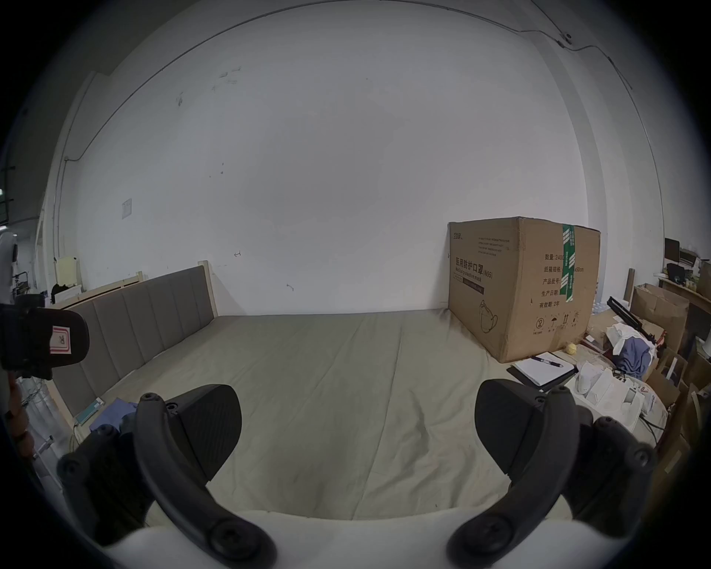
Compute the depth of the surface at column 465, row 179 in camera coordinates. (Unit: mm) 1000 millimeters
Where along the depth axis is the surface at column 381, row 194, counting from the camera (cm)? 105.3 centimeters
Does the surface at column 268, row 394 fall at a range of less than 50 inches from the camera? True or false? true
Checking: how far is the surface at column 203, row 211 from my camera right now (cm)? 109.2 centimeters
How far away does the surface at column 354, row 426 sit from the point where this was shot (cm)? 42.5 centimeters
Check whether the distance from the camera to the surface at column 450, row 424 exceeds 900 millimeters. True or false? false
